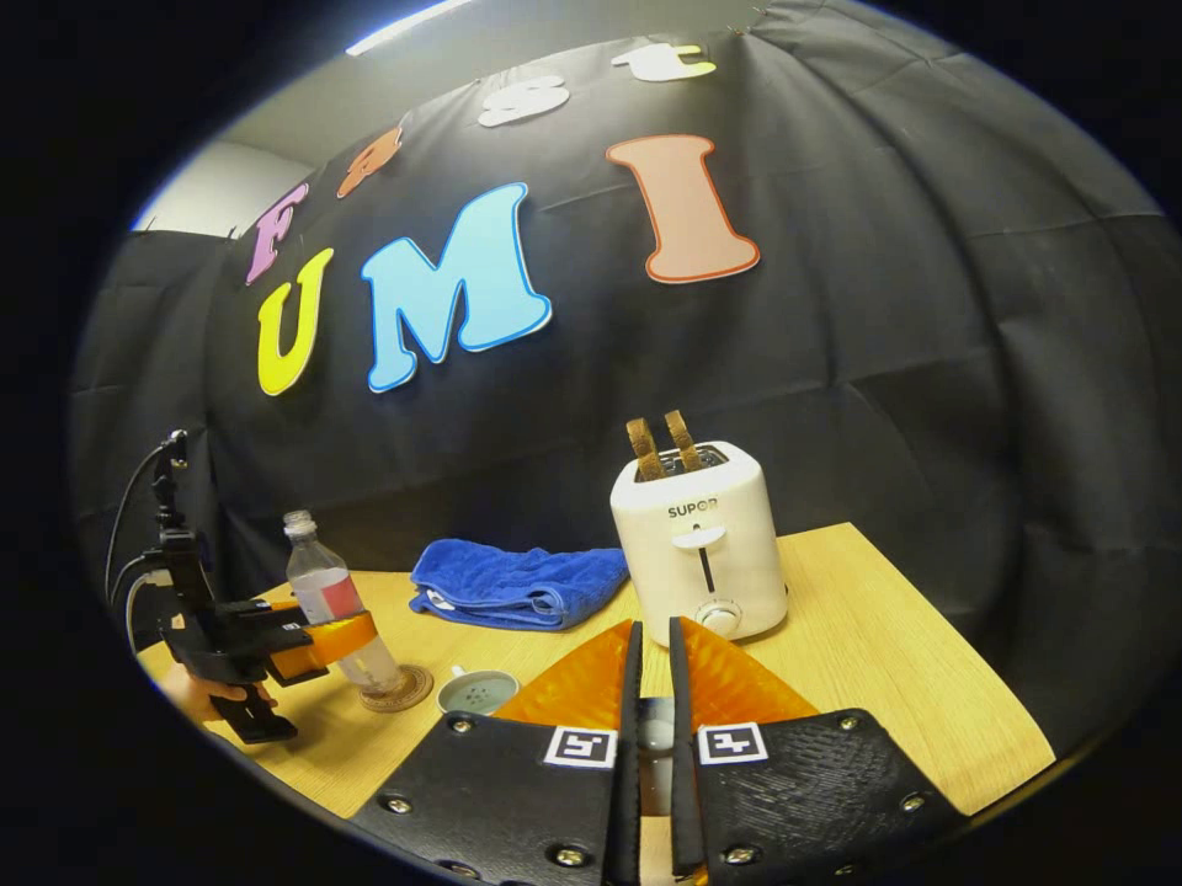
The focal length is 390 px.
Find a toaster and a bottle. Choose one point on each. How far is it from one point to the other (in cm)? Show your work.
Toaster: pixel (695, 521), depth ≈ 26.7 cm
Bottle: pixel (339, 601), depth ≈ 21.7 cm
Offset in the image plane ≈ 29.0 cm
Depth offset = 26.7 - 21.7 = 5.0 cm
Straight-line distance = sqrt(offset in the image plane^2 + depth offset^2) = sqrt(29.0^2 + 5.0^2) = 29.4 cm
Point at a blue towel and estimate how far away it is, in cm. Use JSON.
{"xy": [486, 586], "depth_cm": 45.1}
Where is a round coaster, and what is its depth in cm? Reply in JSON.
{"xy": [410, 693], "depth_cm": 23.8}
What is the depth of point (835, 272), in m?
0.437
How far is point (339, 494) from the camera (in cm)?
56.4
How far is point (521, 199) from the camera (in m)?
0.455
